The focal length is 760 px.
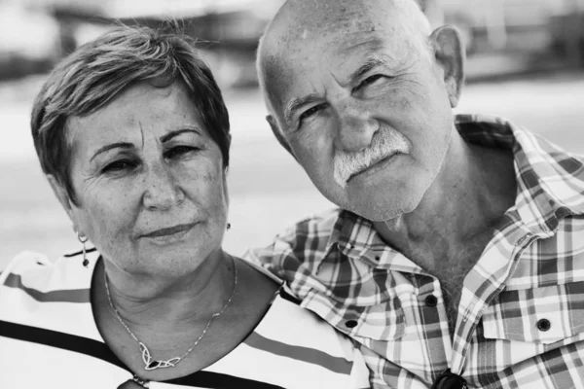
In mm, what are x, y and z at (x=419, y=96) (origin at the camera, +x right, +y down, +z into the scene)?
(357, -273, 2127)

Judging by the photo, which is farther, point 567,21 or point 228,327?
point 567,21

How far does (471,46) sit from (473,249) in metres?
13.2

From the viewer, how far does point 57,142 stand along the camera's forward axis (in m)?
2.25

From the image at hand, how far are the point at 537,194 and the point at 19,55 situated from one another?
14.7 m

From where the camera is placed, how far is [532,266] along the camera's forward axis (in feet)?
6.82

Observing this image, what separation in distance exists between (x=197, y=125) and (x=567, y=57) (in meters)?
13.9

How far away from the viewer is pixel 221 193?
2229 mm

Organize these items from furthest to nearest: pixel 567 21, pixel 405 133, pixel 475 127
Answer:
pixel 567 21, pixel 475 127, pixel 405 133

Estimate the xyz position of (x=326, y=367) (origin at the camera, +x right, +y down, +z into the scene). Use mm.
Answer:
(97, 484, 2135)

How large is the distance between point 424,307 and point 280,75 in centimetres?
79

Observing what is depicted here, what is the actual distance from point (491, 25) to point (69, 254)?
1345cm

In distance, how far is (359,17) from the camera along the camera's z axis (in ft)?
6.88

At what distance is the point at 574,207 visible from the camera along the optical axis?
209 centimetres

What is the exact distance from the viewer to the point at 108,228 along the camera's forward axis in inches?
85.2

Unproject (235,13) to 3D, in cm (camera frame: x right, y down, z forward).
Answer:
(-103, -330, 1386)

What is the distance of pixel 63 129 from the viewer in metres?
2.21

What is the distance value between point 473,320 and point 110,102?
1166 mm

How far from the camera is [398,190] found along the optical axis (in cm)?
208

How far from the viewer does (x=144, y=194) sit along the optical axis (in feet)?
6.94

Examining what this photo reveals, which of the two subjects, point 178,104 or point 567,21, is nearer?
point 178,104

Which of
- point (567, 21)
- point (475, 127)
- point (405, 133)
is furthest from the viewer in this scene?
point (567, 21)

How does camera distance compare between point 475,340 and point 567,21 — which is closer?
point 475,340
